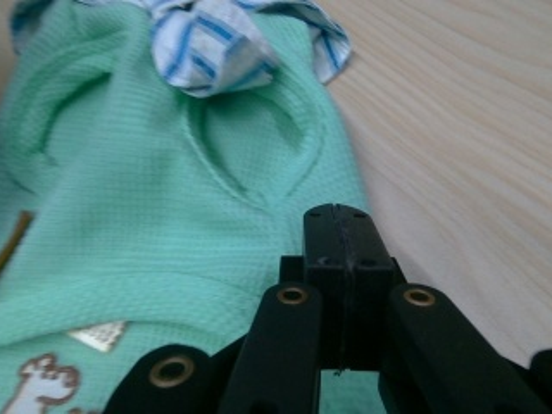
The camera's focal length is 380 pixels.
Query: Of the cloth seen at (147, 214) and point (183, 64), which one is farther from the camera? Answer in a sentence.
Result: Seen from the camera, of point (183, 64) and the cloth seen at (147, 214) the further one is point (183, 64).
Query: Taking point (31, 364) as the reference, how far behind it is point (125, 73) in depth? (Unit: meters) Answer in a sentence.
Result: The depth of point (125, 73) exceeds that of point (31, 364) by 0.024 metres.
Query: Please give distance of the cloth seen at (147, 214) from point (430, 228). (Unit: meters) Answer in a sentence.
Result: The vector from the cloth seen at (147, 214) to point (430, 228) has a length of 0.096 metres.
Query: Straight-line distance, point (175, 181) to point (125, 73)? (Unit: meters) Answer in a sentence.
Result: The direct distance between point (175, 181) and point (125, 73) works out to 0.057 metres.
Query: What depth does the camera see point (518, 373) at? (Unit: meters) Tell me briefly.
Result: Measured from the camera, point (518, 373) is 0.049 metres away.
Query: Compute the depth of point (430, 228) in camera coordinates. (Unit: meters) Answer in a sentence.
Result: Seen from the camera, point (430, 228) lies at a depth of 0.131 metres.
